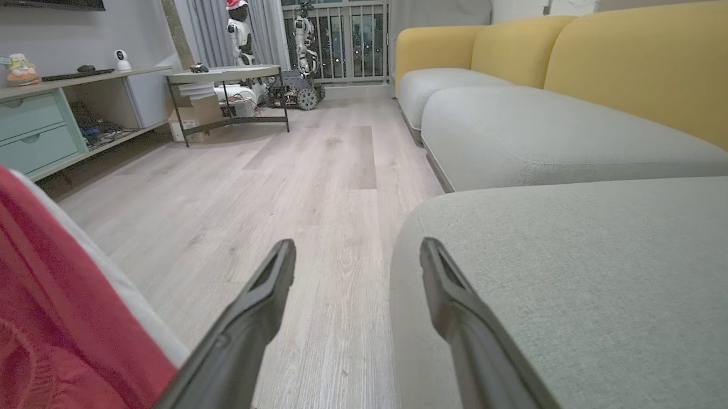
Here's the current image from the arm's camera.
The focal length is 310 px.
Prompt: Tell me the distance from the camera to the point at column 151, row 184. Give it in feet. Use a full sentence.
Response: The point at column 151, row 184 sits 5.3 feet from the camera.

Prompt: depth of the point at column 177, row 111
Give it in feet. Use a full sentence.
Response: The photo places the point at column 177, row 111 at a depth of 6.8 feet.

Prompt: How far do you reckon the point at column 125, row 260 is from the point at column 558, row 308? Give it in feet. Use a full sentence.
Response: In the real scene, the point at column 125, row 260 and the point at column 558, row 308 are separated by 4.0 feet, point to point.

Prompt: Depth check: is the point at column 125, row 260 in front of the point at column 510, row 201 from the camera's point of view? (yes/no)
Response: No.

Prompt: distance camera the point at column 558, row 308
Give it in feet. Use a full sentence.
Response: Along the camera's viewing axis, the point at column 558, row 308 is 1.0 feet out.

Prompt: For this image, is the point at column 428, row 115 less than 13 feet away from the camera? (yes/no)
Response: Yes.

Prompt: How far is the point at column 309, row 149 from where the picture was taken? Give it in feet. Use a full sentence.
Response: By my estimate, the point at column 309, row 149 is 6.7 feet from the camera.

